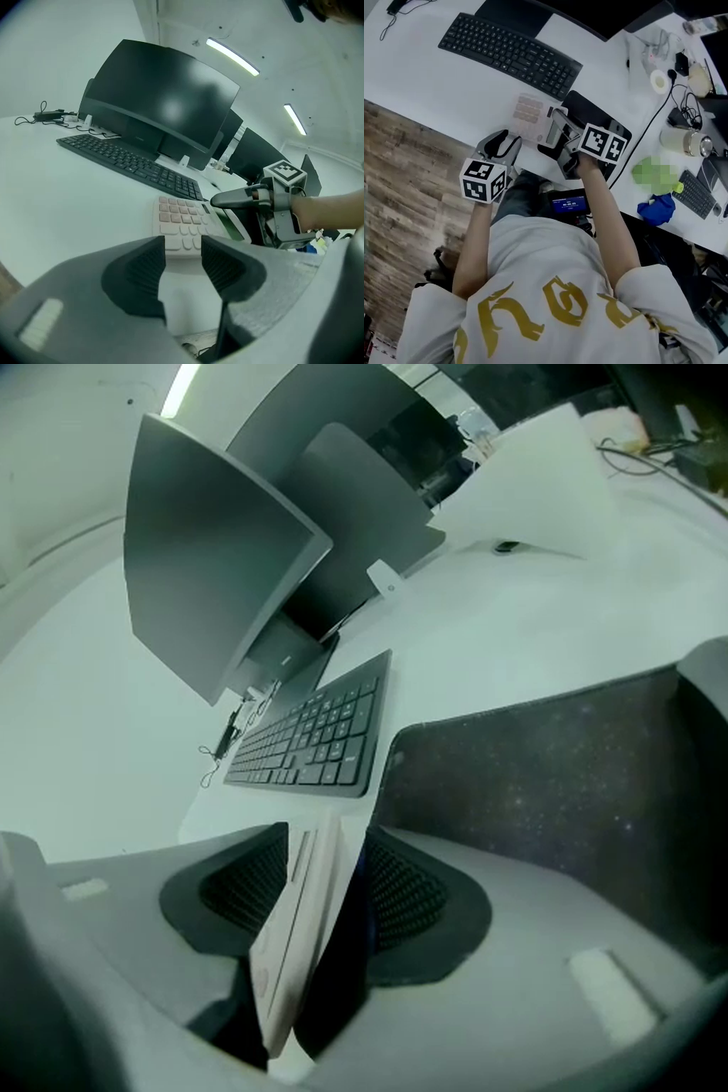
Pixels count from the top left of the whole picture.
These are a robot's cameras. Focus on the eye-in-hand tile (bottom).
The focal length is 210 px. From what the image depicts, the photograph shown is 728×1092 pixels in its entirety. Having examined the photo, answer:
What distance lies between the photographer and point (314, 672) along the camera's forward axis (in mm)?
349

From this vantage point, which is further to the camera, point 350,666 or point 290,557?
point 350,666

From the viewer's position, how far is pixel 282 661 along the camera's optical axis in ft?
1.370

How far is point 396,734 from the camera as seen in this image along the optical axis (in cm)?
15.1

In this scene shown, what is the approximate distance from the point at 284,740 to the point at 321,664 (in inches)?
6.33

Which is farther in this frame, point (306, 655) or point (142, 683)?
point (142, 683)

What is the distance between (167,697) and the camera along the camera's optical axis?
0.935 meters

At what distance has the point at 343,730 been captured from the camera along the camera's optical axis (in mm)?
169

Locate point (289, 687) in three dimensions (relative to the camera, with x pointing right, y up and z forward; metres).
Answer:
(-0.156, 0.086, 0.427)

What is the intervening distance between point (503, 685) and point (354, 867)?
13.5 centimetres

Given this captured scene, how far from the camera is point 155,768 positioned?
85.6cm

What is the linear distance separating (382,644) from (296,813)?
8.12 inches

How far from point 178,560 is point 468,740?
1.284 ft

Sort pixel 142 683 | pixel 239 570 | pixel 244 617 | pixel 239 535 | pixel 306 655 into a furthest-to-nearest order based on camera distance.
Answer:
pixel 142 683 → pixel 306 655 → pixel 244 617 → pixel 239 570 → pixel 239 535

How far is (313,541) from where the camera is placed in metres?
0.157

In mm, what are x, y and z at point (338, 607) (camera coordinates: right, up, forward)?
(-44, 234, 383)

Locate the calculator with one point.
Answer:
[294,934]

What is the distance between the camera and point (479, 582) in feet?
0.585
